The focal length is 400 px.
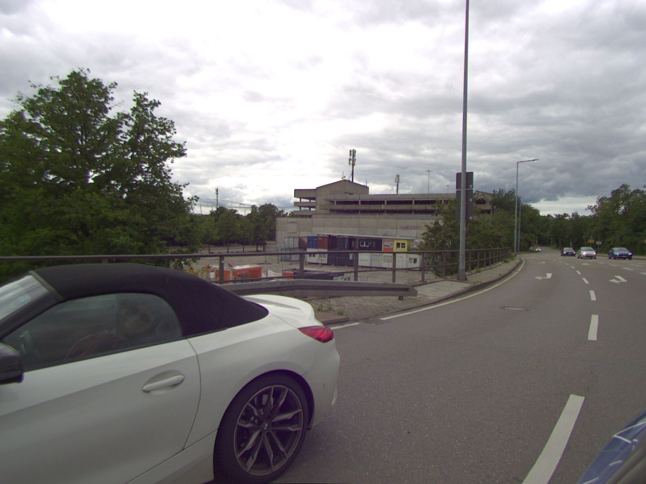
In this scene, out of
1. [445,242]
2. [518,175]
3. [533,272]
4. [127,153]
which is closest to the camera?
[127,153]

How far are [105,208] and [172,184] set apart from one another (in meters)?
5.33

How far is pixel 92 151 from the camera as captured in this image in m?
17.1

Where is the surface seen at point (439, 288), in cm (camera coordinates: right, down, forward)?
(355, 137, 1248)

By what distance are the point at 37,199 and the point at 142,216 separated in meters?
4.51

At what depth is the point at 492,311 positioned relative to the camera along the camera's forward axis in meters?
8.98

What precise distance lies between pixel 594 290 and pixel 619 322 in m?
6.48

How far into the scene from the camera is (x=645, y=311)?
934cm

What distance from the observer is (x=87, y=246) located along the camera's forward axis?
13.6 m

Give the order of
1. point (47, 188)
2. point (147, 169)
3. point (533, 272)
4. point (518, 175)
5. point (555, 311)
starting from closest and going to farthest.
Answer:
point (555, 311) < point (47, 188) < point (147, 169) < point (533, 272) < point (518, 175)

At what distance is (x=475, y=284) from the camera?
13.8m

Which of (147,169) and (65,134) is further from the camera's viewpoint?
(147,169)

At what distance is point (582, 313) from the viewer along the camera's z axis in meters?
8.91

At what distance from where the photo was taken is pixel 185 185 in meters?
19.7

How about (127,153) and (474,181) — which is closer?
(474,181)

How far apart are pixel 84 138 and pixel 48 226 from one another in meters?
5.23

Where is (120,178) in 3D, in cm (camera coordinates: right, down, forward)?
(-867, -264, 1677)

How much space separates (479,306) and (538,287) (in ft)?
19.9

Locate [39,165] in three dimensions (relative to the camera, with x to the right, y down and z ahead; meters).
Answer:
(-9.81, -2.54, 13.42)

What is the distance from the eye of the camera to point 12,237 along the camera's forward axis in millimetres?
14966

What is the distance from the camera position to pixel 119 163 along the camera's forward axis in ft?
50.2

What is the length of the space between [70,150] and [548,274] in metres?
22.4

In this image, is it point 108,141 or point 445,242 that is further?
point 445,242
